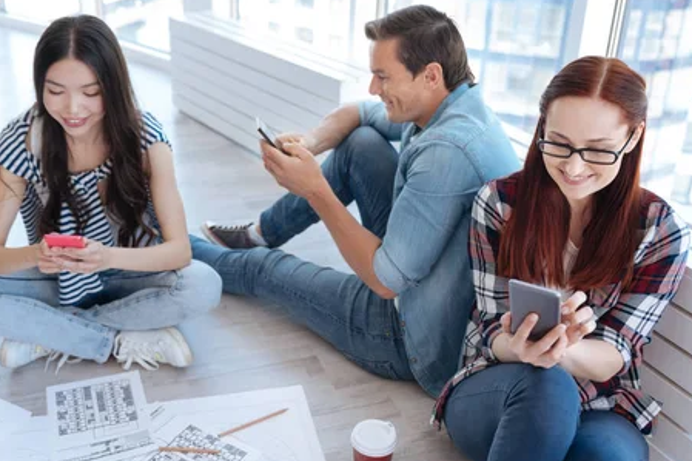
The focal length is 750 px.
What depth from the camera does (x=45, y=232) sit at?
168 centimetres

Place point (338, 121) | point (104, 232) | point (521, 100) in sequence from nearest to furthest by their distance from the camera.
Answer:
point (104, 232) → point (338, 121) → point (521, 100)

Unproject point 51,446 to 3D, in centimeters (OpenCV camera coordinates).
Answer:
(-57, 42, 144)

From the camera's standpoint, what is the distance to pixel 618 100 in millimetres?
1187

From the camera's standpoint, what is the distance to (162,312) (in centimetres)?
170

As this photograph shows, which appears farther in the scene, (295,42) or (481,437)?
(295,42)

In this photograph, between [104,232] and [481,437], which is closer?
[481,437]

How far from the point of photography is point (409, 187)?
1464 mm

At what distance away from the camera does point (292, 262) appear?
193 centimetres

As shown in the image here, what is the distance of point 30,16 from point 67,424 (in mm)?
4354

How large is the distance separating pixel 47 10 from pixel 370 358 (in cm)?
432

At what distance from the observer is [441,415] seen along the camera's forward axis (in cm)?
148

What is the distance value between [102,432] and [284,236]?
0.81m

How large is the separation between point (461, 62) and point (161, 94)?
248 centimetres

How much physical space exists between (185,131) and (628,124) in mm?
2346

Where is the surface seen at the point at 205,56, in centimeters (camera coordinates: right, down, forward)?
(-59, -74, 312)

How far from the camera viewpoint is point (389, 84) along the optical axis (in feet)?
5.29

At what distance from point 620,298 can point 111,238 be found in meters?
1.11

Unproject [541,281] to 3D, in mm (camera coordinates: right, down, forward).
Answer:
(348, 90, 1343)

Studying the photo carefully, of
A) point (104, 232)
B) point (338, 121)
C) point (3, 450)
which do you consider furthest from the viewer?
point (338, 121)

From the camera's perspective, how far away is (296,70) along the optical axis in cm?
263

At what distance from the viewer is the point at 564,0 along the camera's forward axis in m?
2.10
